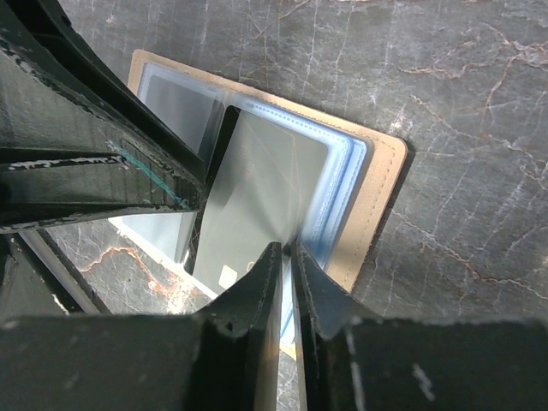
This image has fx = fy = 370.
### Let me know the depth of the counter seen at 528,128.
4.5 inches

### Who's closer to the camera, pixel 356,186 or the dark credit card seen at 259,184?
Pixel 356,186

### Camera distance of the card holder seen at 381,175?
5.5 inches

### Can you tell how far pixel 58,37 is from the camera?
5.5 inches

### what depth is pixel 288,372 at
6.6 inches

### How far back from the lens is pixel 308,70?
6.1 inches

